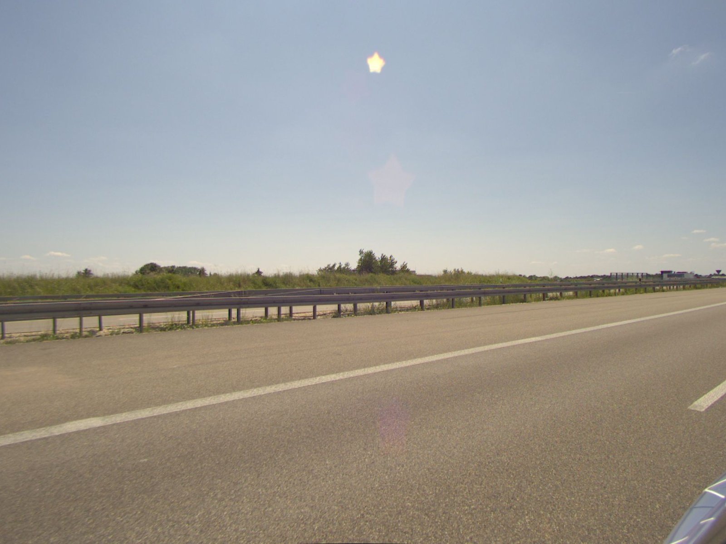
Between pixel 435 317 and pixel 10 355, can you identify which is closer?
pixel 10 355

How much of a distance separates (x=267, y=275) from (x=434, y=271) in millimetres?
18686

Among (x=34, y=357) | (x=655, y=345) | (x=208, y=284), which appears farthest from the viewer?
(x=208, y=284)

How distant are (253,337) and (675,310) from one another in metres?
15.6

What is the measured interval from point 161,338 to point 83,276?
1779cm

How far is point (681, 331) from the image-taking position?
1098cm

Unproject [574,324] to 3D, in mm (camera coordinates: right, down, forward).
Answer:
(5740, 1384, 12310)

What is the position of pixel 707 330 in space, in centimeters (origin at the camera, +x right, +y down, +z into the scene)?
(848, 138, 1122)

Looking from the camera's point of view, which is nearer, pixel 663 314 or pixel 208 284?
pixel 663 314

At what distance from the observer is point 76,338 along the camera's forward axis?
9873 mm

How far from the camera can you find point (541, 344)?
9.09 meters

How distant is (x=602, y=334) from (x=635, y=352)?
91.2 inches

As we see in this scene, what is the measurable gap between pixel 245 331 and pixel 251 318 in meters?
3.50

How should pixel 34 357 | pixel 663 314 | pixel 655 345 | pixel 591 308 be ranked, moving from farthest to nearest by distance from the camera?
pixel 591 308 → pixel 663 314 → pixel 655 345 → pixel 34 357

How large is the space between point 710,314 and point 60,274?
29.0 metres

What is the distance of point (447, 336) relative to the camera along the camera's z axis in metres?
10.2

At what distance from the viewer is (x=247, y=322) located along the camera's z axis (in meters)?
12.9

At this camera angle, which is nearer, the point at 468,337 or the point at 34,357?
the point at 34,357

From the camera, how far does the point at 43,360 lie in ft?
24.3

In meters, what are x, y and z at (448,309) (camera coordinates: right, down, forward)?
(3.29, 1.38, 17.42)

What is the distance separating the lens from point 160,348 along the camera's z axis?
8495 mm

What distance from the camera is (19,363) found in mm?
7170

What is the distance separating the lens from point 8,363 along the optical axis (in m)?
7.20
